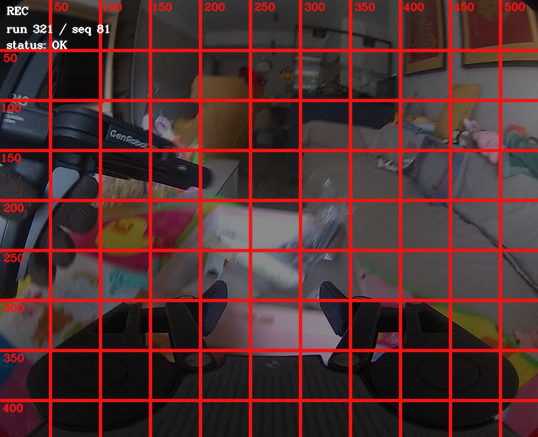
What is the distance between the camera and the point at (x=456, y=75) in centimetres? 105.0
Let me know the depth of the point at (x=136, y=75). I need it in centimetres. 247.6
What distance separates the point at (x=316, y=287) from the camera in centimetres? 32.2
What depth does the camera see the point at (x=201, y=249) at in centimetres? 32.5
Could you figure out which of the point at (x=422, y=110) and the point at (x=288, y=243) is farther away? point at (x=422, y=110)
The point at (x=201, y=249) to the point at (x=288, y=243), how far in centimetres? 13.4
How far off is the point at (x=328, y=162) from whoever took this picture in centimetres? 138.8
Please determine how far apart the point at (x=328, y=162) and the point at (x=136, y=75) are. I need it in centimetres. 285.0
